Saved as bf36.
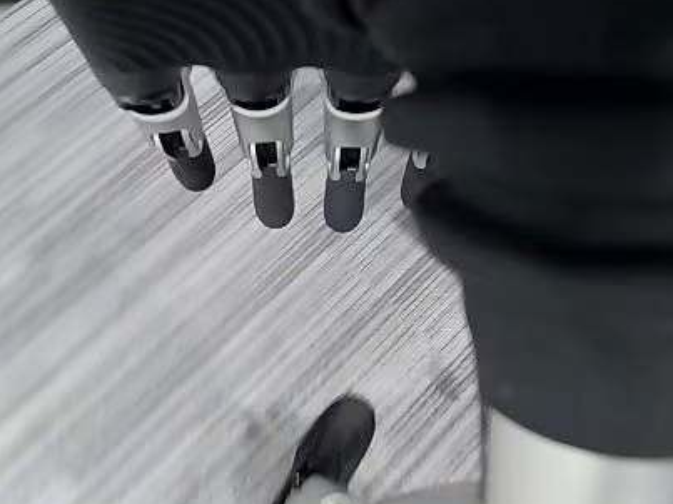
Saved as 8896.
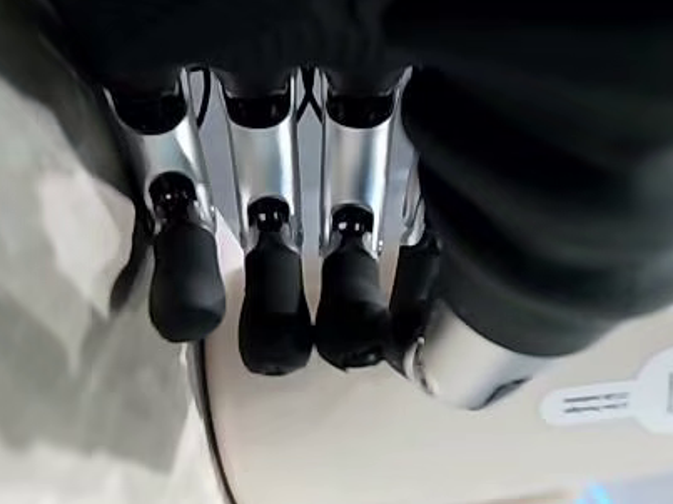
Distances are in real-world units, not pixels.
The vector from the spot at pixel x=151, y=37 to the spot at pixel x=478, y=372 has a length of 7.5 centimetres.
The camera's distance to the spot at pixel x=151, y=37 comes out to 7.4 centimetres.
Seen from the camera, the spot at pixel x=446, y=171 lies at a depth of 6.5 centimetres.
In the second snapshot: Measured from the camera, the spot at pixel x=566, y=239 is 5.8 centimetres away.
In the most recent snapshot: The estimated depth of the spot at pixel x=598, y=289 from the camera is 6.3 centimetres.
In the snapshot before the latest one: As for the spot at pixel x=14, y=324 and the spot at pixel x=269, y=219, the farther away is the spot at pixel x=14, y=324.
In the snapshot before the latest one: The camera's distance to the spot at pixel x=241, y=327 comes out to 58.7 centimetres.
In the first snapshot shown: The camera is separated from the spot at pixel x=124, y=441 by 52.8 centimetres.
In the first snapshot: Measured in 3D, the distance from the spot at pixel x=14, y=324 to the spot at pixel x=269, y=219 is 51.2 centimetres.
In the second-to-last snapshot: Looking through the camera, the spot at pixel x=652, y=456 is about 7.8 centimetres away.
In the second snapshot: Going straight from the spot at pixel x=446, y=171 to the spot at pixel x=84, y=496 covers 7.2 centimetres.
